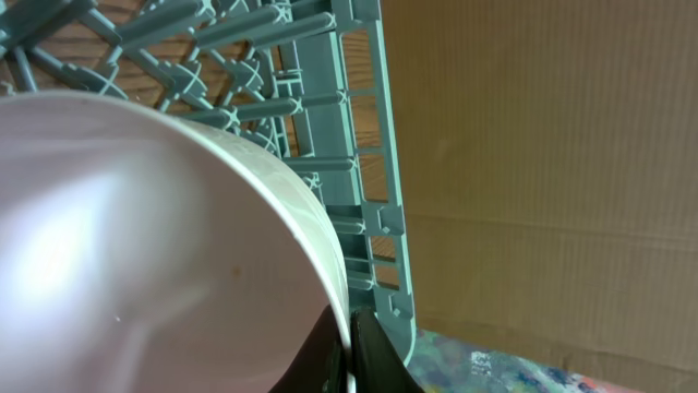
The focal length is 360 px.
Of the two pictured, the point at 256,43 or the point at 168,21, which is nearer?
the point at 168,21

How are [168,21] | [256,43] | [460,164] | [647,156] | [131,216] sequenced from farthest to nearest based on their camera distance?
[460,164] → [647,156] → [256,43] → [168,21] → [131,216]

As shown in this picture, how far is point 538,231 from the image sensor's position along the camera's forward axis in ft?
1.526

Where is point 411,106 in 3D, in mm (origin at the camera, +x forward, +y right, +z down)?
(503, 94, -126)

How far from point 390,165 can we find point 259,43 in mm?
149

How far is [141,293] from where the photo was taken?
0.145 meters

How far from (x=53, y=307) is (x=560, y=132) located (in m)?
0.478

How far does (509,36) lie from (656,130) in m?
0.186

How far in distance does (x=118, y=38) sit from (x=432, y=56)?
1.229ft

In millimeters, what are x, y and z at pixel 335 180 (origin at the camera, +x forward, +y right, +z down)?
(344, -10, -14)

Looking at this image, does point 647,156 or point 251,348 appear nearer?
point 251,348

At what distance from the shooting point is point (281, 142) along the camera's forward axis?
31.6 centimetres

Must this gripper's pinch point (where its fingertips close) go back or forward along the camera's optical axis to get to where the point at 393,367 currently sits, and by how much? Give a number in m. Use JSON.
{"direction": "back", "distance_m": 0.033}

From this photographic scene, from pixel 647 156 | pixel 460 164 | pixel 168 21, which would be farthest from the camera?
pixel 460 164

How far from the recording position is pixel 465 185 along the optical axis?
497 mm

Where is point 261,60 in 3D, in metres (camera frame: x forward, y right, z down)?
(0.297, -0.071, -0.113)

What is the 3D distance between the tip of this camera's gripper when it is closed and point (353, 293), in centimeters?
29.3

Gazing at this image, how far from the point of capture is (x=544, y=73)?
409 millimetres

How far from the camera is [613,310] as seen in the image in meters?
0.445

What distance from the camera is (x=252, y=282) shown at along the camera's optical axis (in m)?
0.149

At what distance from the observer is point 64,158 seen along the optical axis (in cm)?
11.0

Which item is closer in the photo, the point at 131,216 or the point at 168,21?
the point at 131,216

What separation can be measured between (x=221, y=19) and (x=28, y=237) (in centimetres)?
19.8

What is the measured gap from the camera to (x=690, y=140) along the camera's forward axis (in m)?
0.361

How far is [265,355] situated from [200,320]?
0.107 ft

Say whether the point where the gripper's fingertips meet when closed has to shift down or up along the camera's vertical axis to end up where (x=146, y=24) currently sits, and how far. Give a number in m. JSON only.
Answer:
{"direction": "up", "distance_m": 0.124}

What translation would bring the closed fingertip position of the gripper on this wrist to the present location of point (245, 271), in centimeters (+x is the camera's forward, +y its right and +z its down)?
(5.4, -4.2, -0.3)
